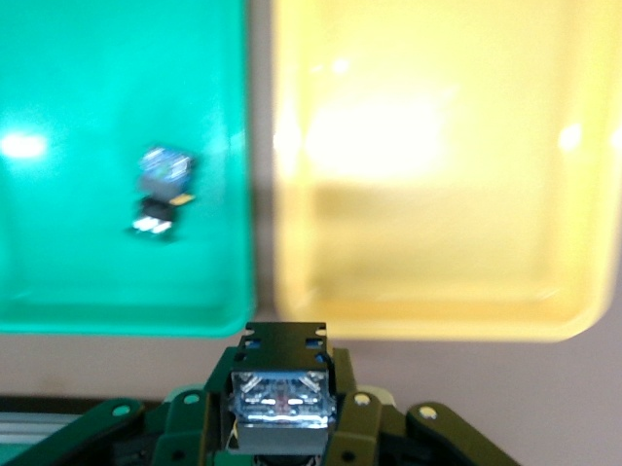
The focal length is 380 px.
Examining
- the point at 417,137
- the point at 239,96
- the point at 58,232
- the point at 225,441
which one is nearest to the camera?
the point at 225,441

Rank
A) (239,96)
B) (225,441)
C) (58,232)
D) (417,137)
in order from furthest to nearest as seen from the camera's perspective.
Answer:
(58,232) > (417,137) > (239,96) > (225,441)

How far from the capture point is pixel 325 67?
30.2cm

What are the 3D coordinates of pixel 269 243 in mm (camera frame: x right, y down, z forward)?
(-37, 9, 332)

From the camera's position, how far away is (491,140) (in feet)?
1.00

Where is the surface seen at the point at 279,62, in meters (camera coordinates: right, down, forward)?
(-0.023, -0.126, 0.277)

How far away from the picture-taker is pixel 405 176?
0.31 meters

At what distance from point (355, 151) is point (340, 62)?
71mm

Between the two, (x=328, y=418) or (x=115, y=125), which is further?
(x=115, y=125)

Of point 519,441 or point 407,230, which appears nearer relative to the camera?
point 407,230

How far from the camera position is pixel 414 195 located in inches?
12.47

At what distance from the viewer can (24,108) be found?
0.32 meters

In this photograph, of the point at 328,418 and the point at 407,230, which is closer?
the point at 328,418

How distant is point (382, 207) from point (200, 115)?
171 mm

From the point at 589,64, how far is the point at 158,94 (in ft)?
1.13

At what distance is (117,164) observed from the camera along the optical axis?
325mm

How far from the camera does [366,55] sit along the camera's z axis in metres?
0.30

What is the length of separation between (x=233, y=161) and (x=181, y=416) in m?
0.23

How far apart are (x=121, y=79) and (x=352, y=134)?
0.20m

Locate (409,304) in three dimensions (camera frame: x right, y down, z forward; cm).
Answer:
(8.6, 6.3, 32.9)

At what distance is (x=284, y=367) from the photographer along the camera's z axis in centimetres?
12.8

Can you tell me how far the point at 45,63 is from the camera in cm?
31.3

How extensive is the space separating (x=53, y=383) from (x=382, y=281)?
33.4cm
